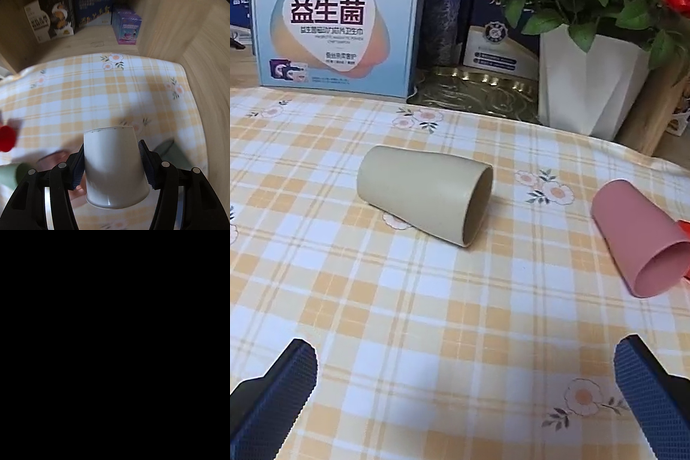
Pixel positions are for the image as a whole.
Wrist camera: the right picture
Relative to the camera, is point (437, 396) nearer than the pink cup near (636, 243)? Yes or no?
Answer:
Yes
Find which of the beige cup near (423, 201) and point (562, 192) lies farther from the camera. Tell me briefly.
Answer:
Comparing the beige cup near (423, 201) with point (562, 192), the object at greater depth is point (562, 192).
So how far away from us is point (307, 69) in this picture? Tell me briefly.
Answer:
Seen from the camera, point (307, 69) lies at a depth of 523 mm.
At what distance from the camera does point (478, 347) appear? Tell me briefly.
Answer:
Point (478, 347) sits 257 mm from the camera.
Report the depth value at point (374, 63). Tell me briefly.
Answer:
Point (374, 63) is at a depth of 515 mm.
